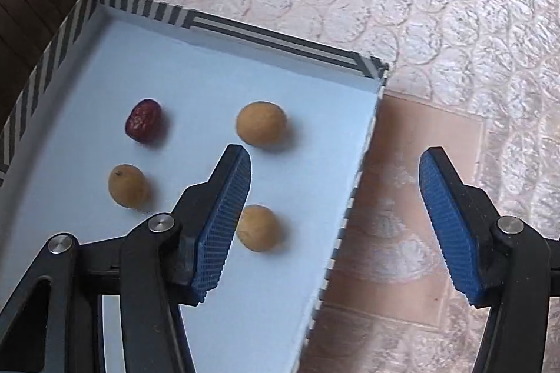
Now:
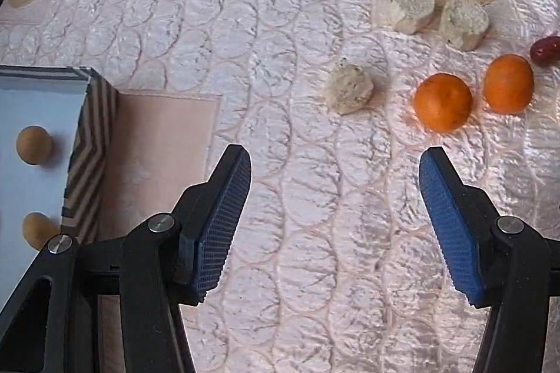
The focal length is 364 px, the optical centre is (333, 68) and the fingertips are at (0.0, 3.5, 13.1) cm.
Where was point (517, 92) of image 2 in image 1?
out of view
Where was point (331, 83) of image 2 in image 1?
out of view
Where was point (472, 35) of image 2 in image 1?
out of view
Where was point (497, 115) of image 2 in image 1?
out of view
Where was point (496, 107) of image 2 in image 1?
out of view
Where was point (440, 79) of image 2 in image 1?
out of view
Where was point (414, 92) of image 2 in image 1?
out of view
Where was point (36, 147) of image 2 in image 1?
[272, 128]
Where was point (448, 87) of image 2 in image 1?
out of view
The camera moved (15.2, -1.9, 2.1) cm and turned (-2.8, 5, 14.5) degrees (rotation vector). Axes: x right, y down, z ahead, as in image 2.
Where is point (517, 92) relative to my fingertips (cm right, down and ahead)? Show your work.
In image 1: out of view, so can't triangulate
Depth by eye ~ 18.0 cm
Right of the camera ~ 10.1 cm
Down from the camera ~ 1.3 cm
Offset = (right, down, depth) - fingertips = (10.1, 1.3, 18.0) - (0.0, 3.5, 13.1) = (10.1, -2.2, 4.9) cm
Would closing now pinch that exact spot? no
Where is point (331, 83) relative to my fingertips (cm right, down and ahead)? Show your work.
In image 1: out of view, so can't triangulate
Depth by eye ~ 19.8 cm
Right of the camera = (x - centre x) * depth / focal length = (331 - 333) * 19.8 / 364 = -0.1 cm
Down from the camera = (y - centre y) * depth / focal length = (83 - 68) * 19.8 / 364 = 0.8 cm
Offset = (right, down, depth) - fingertips = (-0.1, 0.8, 19.8) - (0.0, 3.5, 13.1) = (-0.1, -2.7, 6.7) cm
Would closing now pinch that exact spot? no
